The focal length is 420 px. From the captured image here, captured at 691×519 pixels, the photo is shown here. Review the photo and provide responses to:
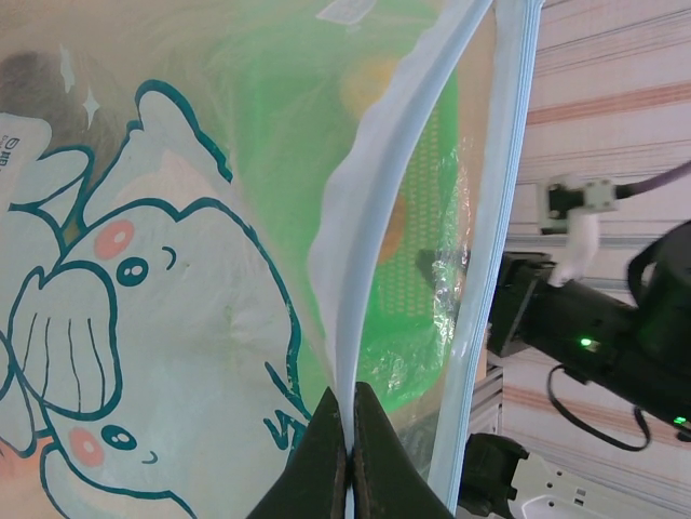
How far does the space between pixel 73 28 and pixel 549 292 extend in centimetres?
35.0

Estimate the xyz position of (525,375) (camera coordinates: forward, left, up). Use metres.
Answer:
(0.794, -0.349, -0.225)

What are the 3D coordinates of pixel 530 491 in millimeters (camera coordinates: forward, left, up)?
(463, -211, -261)

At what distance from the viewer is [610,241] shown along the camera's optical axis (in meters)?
0.694

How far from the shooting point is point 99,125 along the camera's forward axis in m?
0.247

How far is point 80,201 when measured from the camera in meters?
0.231

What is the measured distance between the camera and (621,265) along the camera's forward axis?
684 millimetres

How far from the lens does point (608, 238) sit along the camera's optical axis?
696mm

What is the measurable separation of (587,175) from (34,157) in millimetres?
767

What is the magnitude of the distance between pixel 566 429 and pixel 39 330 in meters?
0.821

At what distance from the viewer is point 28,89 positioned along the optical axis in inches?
9.47

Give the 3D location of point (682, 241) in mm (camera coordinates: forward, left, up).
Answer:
(210, -173, 8)

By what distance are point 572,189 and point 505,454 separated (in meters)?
0.363

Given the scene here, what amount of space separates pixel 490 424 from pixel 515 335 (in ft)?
1.910

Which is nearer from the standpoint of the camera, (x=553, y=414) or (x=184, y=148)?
(x=184, y=148)

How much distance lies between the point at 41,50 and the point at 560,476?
0.604 meters

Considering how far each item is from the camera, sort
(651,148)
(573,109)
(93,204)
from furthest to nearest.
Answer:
(573,109)
(651,148)
(93,204)

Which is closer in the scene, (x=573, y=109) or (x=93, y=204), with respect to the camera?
(x=93, y=204)

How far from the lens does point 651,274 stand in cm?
22.7

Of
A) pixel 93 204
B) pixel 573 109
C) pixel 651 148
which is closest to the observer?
pixel 93 204

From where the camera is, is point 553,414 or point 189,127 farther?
point 553,414

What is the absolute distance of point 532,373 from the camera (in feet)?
2.576

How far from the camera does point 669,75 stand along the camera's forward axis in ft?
2.080
